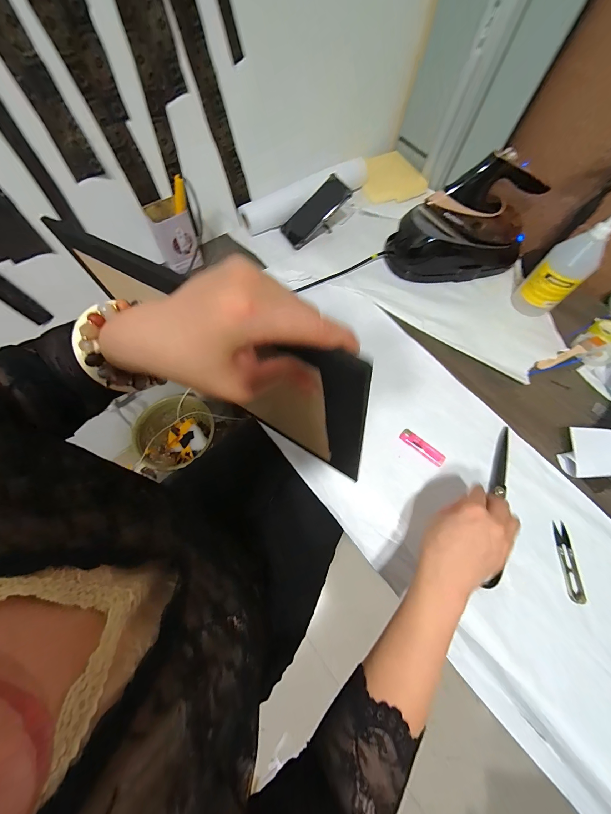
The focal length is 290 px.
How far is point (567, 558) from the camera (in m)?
0.41
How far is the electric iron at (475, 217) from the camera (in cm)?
57.2
